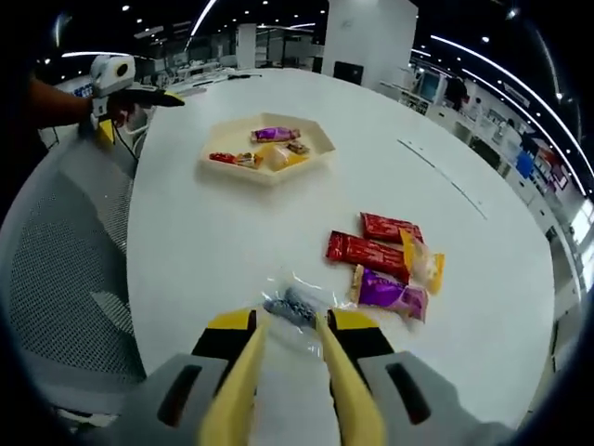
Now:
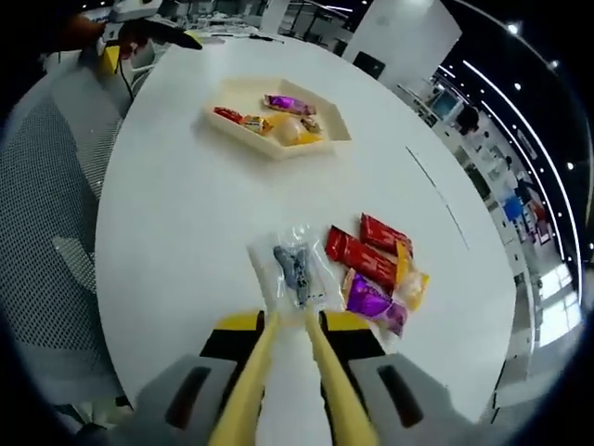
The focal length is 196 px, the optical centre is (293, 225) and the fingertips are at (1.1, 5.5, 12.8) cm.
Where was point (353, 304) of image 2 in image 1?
[365, 297]
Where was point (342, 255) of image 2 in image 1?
[346, 255]
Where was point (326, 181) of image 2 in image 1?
[321, 193]
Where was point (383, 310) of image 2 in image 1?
[397, 297]
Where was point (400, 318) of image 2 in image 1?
[417, 302]
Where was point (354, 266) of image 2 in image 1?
[360, 262]
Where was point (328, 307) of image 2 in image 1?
[337, 307]
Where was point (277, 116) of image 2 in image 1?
[264, 148]
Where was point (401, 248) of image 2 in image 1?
[406, 235]
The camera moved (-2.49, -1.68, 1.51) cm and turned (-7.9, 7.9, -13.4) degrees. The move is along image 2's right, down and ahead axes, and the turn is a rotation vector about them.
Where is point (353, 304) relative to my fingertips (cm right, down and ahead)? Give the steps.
Match in image 1: (365, 297)
Lens distortion: small
With the camera's turn undone = (365, 297) rotated by (7.9, -7.9, 13.4) degrees = (319, 276)
Disparity in x = 319 − 353 = -34 px
Pixels from centre = 319 − 293 = 26 px
Depth = (focal length × move right − pixels from centre × move ahead) ÷ disparity = (196 × (-2.49) − 26 × 1.51) ÷ (-34) = (-488.04 − 39.26) ÷ (-34) = -527.3 ÷ (-34) = 15.5 cm
Right of the camera ≈ 5.1 cm
Down from the camera ≈ 6.9 cm
From the fingertips = (right, down, depth) − fingertips = (5.1, 6.9, 15.5) − (1.1, 5.5, 12.8) = (4.0, 1.4, 2.7) cm
Between the fingers? no
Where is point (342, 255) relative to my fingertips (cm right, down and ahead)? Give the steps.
Match in image 1: (346, 255)
Lens distortion: small
With the camera's turn undone = (346, 255) rotated by (7.9, -7.9, 13.4) degrees = (313, 235)
Disparity in x = 313 − 342 = -29 px
Pixels from centre = 313 − 293 = 20 px
Depth = (focal length × move right − pixels from centre × move ahead) ÷ disparity = (196 × (-2.49) − 20 × 1.51) ÷ (-29) = (-488.04 − 30.2) ÷ (-29) = -518.24 ÷ (-29) = 17.9 cm
Right of the camera ≈ 4.6 cm
Down from the camera ≈ 2.9 cm
From the fingertips = (right, down, depth) − fingertips = (4.6, 2.9, 17.9) − (1.1, 5.5, 12.8) = (3.5, -2.6, 5.1) cm
Between the fingers? no
